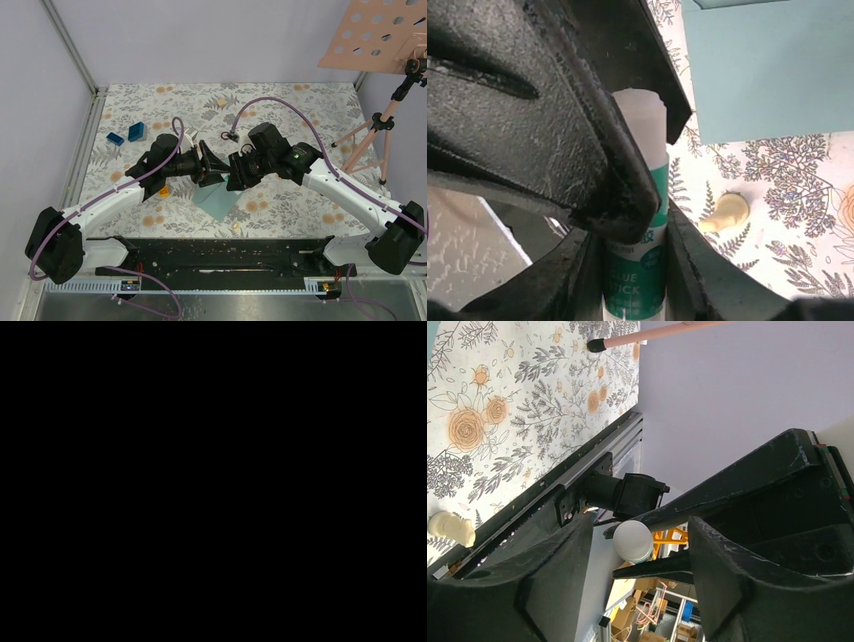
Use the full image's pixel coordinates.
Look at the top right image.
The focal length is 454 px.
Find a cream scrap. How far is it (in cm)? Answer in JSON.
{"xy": [725, 213], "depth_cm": 33.6}
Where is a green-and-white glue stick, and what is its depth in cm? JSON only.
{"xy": [632, 257], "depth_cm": 12.3}
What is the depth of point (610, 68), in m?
0.138
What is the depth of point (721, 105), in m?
0.321
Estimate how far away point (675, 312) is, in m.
0.111
